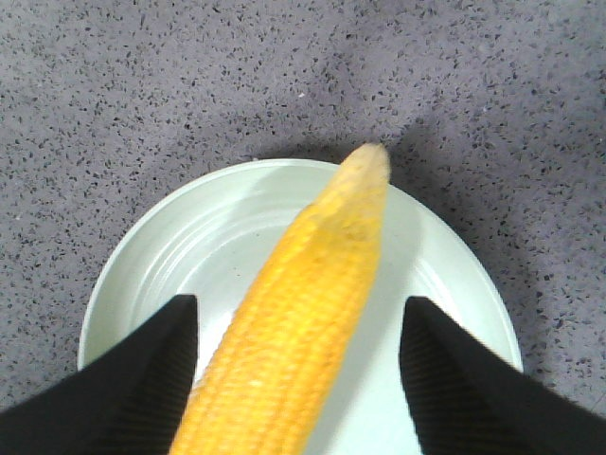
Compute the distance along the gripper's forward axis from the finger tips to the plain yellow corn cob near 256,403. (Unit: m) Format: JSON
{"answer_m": 0.019}
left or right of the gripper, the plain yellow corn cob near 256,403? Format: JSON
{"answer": "left"}
